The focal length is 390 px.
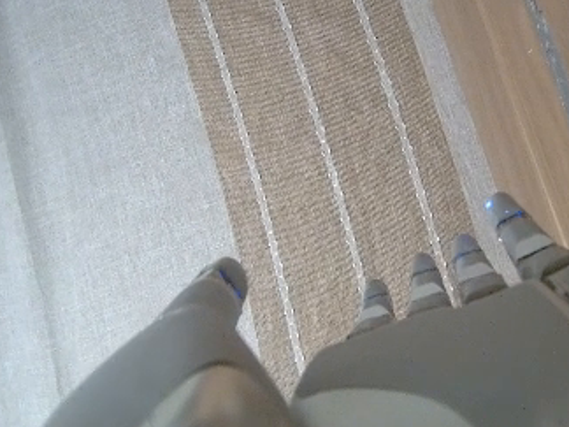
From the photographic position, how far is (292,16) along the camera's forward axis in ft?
1.884

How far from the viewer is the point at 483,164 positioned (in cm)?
47.7

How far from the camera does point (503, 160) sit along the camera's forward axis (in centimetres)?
40.5

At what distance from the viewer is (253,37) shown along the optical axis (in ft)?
1.940

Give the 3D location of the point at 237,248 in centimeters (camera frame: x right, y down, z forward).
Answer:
(-6.1, 4.6, 57.6)

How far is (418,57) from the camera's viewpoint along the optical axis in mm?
513

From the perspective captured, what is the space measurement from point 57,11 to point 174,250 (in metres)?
0.423

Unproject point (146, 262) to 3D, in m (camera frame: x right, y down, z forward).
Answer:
(-0.197, 0.067, 0.622)

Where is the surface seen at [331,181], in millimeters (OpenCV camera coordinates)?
(68, -40, 539)

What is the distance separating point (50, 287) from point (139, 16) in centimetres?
41.1

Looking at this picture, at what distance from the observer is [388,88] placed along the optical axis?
0.522 meters

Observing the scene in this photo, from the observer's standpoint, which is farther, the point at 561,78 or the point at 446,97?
the point at 446,97

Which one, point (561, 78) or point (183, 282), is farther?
point (183, 282)

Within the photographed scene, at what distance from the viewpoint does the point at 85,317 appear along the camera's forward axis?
65.0cm

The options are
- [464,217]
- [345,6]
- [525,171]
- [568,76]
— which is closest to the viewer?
[568,76]

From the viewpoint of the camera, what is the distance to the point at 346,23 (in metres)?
0.548

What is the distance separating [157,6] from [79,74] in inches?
6.34

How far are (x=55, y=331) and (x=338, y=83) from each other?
54.9 cm

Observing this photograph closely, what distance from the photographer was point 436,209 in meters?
0.492

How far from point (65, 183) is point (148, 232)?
0.536 ft

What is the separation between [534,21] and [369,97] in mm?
295

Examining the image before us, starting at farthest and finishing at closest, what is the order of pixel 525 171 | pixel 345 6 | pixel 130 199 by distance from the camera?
pixel 130 199 > pixel 345 6 > pixel 525 171

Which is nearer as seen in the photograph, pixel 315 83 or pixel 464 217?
pixel 464 217
